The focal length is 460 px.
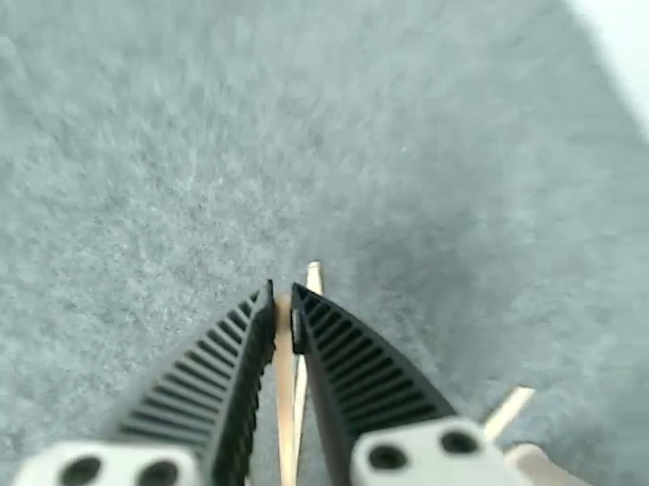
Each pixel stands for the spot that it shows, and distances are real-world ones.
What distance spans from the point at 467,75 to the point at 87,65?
21.3cm

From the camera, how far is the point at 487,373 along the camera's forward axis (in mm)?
297

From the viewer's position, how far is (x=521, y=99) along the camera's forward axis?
0.953 ft

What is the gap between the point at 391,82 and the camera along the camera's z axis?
26.9 centimetres

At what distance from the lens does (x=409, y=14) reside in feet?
0.88

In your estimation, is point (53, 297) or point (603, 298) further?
point (603, 298)

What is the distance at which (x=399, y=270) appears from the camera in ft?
0.91

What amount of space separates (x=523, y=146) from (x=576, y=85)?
0.06 meters

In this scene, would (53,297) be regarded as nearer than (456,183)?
Yes

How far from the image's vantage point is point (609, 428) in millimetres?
323

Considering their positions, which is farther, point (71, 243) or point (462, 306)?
point (462, 306)

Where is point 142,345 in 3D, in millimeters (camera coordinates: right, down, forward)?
(-96, 54, 245)

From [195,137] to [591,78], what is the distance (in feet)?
0.84

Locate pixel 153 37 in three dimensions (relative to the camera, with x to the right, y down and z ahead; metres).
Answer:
(-0.087, -0.106, 0.236)

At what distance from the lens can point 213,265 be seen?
0.25 meters

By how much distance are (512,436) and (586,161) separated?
0.621 ft

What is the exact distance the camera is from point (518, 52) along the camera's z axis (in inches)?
11.33
